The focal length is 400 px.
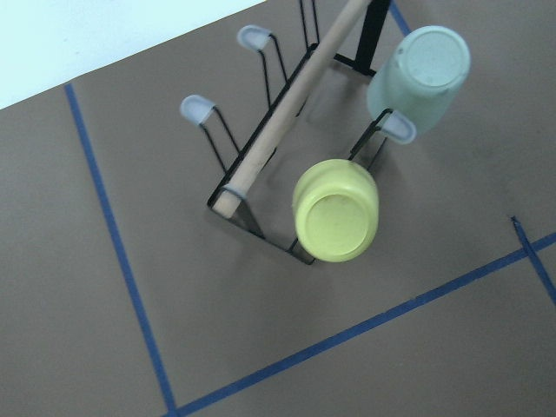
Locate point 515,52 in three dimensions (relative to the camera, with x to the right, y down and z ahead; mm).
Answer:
(284, -190, 482)

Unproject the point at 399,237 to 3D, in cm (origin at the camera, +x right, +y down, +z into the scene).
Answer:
(13.1, 2.9, 43.8)

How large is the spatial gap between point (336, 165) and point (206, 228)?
0.191 meters

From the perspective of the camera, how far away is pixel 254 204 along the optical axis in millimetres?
446

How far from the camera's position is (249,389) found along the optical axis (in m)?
0.409

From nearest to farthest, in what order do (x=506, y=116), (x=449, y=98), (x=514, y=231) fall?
1. (x=449, y=98)
2. (x=514, y=231)
3. (x=506, y=116)

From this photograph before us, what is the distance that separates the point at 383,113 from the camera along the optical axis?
1.002 feet

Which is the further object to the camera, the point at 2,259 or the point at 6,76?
the point at 6,76

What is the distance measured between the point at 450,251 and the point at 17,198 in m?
0.486

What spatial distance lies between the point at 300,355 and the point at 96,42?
0.551 metres

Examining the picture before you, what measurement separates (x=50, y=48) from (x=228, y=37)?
1.049 ft

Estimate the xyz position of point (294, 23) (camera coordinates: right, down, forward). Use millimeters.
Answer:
(19, -232, 500)

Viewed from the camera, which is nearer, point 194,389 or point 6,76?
point 194,389

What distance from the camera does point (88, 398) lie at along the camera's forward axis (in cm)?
41.2

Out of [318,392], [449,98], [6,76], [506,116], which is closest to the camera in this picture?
[449,98]

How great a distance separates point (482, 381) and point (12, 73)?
752 millimetres

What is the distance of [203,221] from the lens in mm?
446

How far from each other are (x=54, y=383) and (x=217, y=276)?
0.199 metres

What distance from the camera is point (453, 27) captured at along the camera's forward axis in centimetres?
49.2

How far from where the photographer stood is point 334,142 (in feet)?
1.512

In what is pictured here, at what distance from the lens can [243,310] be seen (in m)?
0.426

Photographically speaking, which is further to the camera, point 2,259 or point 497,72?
point 497,72

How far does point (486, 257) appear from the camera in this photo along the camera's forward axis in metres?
0.430
